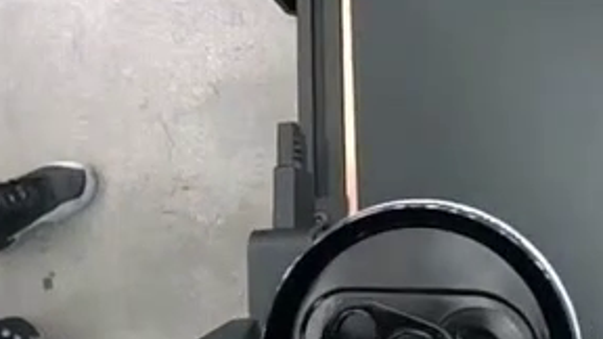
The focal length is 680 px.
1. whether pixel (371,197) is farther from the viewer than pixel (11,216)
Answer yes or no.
No.
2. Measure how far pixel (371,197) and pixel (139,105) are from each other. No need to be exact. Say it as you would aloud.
Four feet.
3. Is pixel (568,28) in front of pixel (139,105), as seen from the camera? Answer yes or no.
Yes.
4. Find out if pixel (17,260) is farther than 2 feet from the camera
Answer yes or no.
Yes.
